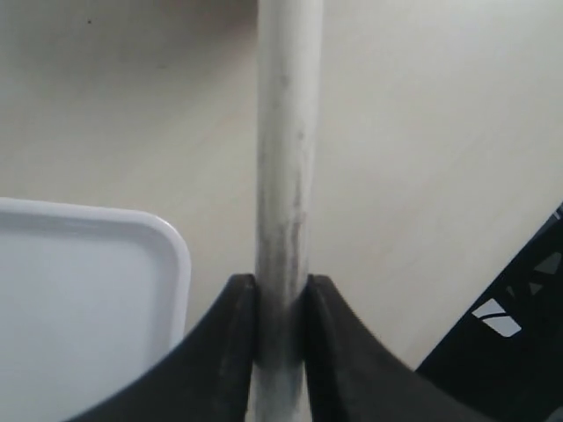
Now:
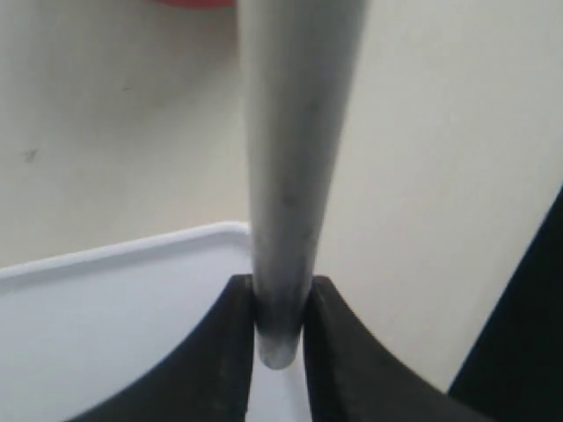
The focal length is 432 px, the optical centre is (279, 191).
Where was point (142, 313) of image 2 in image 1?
out of view
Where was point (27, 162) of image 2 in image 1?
out of view
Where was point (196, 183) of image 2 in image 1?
[123, 156]
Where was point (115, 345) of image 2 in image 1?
out of view
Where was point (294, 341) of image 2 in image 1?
moved
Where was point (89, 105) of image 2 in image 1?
[24, 19]
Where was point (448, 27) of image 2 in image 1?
[429, 93]
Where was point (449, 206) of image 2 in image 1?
[383, 269]
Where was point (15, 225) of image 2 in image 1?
out of view
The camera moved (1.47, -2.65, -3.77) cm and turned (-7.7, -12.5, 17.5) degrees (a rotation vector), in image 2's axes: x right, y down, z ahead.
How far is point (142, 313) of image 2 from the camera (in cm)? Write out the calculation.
Match in image 1: out of view, so can't triangulate
Estimated depth ≈ 28.7 cm
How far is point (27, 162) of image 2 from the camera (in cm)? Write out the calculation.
Match in image 1: out of view, so can't triangulate
Estimated depth ≈ 26.5 cm
